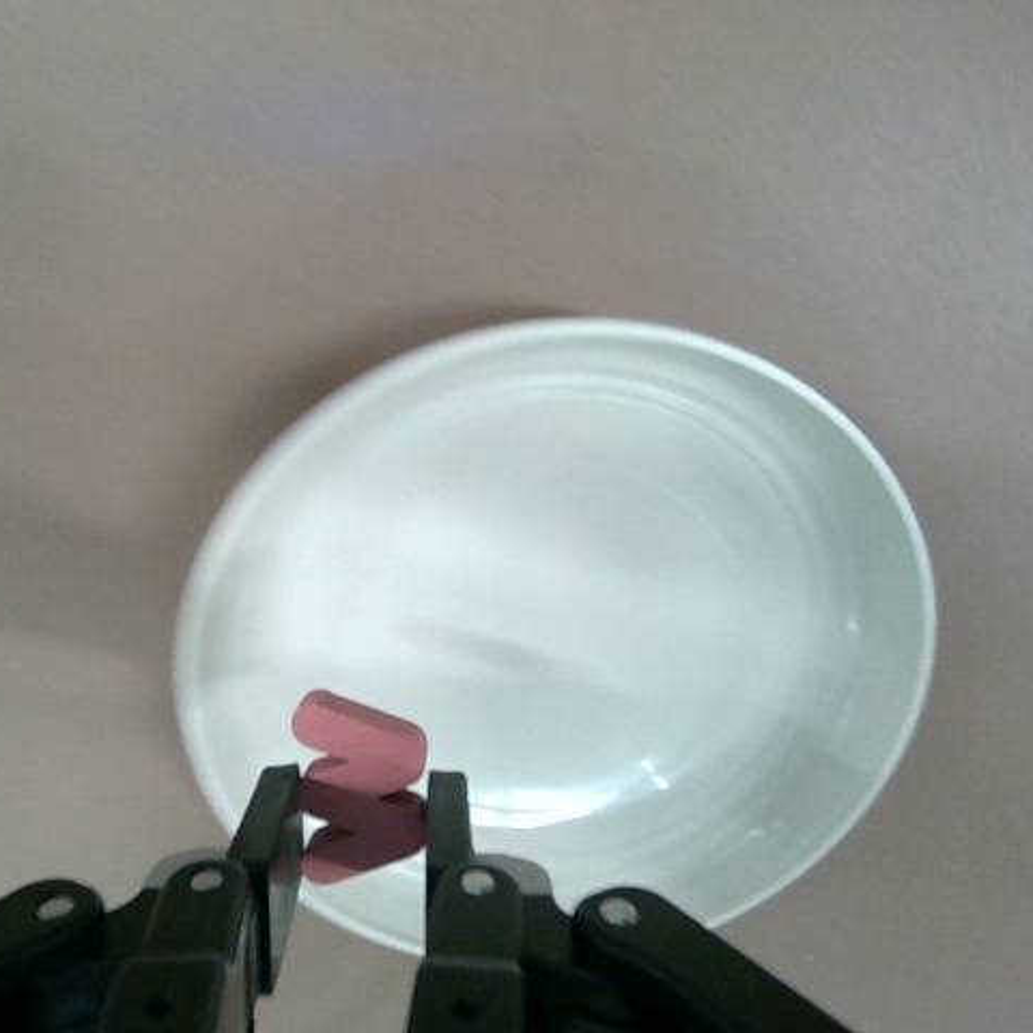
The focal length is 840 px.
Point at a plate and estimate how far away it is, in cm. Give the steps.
Position in the image: (601, 549)
Edge pixels: (217, 523), (925, 689)
Span in the image = √((925 - 217)² + (689 - 523)²) = 727 px
True span ≈ 19.1 cm
Distance from the camera = focal length × true span / span in the image = 840 × 19.1 / 727 = 22.1 cm
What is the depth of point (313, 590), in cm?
22.6
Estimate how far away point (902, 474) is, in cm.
22.6
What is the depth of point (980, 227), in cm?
20.2
